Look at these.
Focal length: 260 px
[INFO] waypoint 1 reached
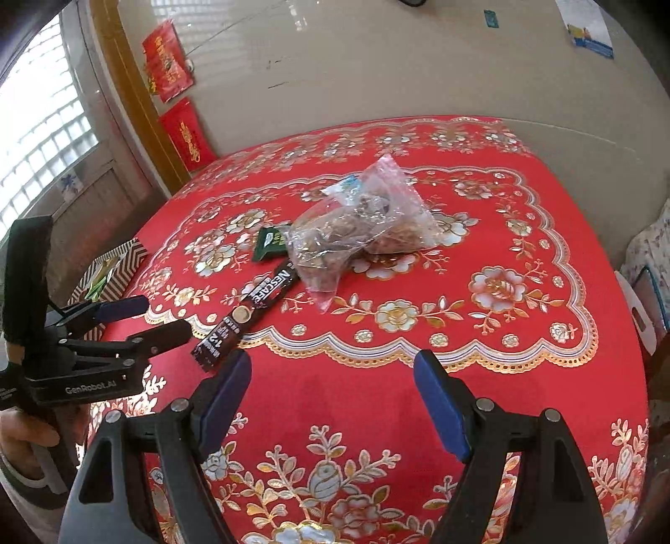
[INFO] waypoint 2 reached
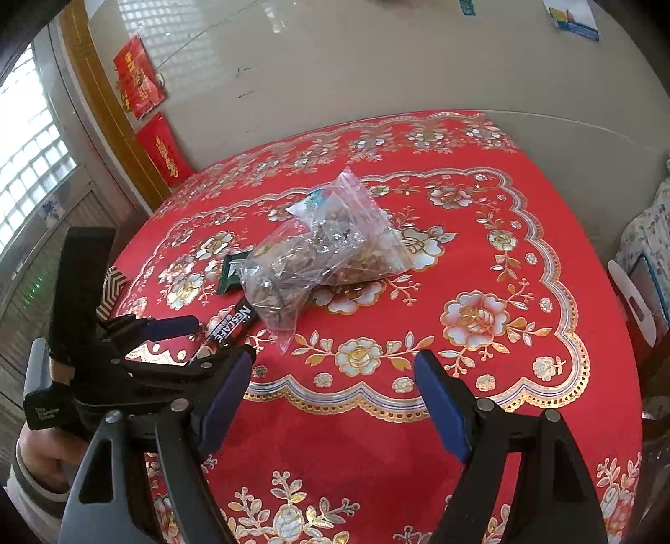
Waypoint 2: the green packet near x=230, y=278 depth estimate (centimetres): 24.4
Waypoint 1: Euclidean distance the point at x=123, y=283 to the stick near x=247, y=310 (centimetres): 30.1
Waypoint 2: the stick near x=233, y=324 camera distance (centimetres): 20.3
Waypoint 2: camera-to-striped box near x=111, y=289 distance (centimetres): 32.5
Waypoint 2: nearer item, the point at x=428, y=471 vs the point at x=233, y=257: point at x=428, y=471
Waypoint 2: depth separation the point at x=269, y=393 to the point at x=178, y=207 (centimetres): 34.0
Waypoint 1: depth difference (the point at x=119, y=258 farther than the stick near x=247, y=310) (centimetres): 18.8
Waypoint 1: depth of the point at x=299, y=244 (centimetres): 19.7
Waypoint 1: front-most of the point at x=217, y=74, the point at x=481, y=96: point at x=481, y=96
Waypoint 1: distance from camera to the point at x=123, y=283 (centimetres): 32.4
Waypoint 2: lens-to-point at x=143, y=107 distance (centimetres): 49.8
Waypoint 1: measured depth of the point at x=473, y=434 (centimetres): 6.0
